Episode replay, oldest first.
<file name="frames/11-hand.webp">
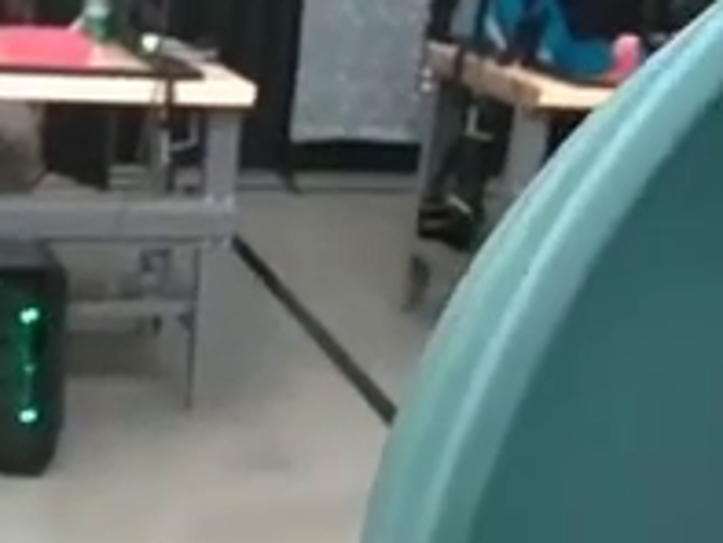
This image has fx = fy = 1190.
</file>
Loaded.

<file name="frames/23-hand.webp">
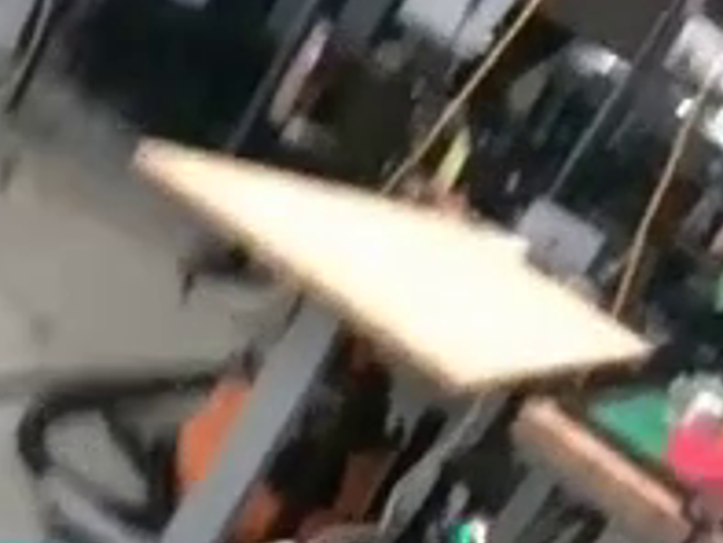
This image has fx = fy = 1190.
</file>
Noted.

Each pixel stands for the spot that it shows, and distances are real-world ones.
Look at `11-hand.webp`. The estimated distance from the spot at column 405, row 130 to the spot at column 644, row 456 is 4.01 m.
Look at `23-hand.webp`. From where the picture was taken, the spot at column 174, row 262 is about 4.78 m away.
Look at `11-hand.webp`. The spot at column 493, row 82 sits 2.99 m from the camera.
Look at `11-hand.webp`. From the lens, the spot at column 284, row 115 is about 3.95 m away.
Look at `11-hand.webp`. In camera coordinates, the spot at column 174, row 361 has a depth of 3.13 m.
